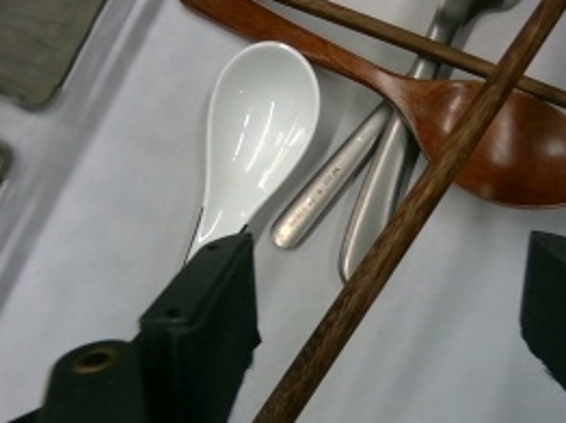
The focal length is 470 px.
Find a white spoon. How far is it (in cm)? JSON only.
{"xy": [264, 106], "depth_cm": 18.0}
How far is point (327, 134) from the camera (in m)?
0.193
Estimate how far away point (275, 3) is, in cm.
20.3
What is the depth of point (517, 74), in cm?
11.5
